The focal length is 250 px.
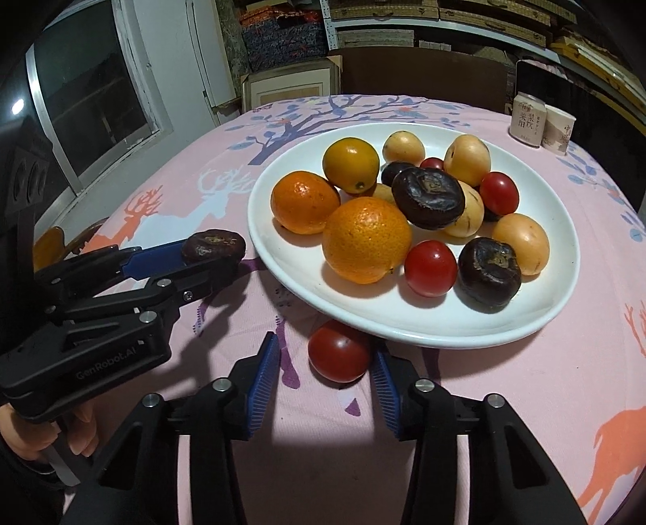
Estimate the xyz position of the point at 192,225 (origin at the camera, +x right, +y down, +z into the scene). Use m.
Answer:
(-0.135, -0.051, 0.224)

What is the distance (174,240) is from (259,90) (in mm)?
1433

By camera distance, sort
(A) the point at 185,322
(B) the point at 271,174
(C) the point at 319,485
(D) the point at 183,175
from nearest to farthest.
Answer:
(C) the point at 319,485 < (A) the point at 185,322 < (B) the point at 271,174 < (D) the point at 183,175

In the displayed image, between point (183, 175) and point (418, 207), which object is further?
point (183, 175)

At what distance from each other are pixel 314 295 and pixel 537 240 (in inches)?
5.45

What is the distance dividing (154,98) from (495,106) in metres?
1.70

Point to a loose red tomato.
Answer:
(339, 351)

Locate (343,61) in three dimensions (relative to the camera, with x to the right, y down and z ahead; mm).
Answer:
(96, -1089, 917)

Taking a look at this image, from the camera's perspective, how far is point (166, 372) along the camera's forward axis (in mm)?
131

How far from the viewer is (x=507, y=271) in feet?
0.35

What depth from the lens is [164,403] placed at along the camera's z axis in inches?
2.49

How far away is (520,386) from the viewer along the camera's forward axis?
9.5cm

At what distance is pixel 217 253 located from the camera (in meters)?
0.14

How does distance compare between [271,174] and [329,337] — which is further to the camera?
[271,174]

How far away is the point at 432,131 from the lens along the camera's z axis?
0.23 m

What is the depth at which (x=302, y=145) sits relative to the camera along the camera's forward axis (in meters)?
0.22

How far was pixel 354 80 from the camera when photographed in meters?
0.97

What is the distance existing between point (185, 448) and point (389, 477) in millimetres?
110
